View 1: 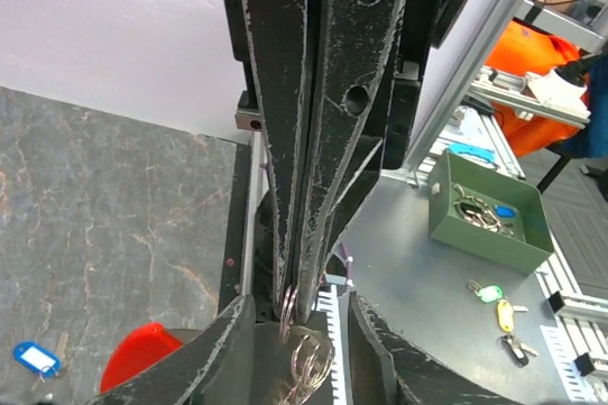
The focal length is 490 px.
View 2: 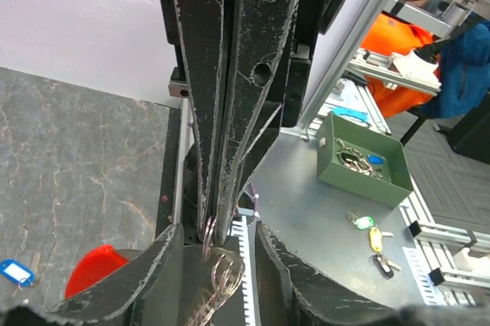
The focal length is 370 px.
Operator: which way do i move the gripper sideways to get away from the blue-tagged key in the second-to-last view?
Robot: Right
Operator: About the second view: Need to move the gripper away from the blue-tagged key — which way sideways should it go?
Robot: Right
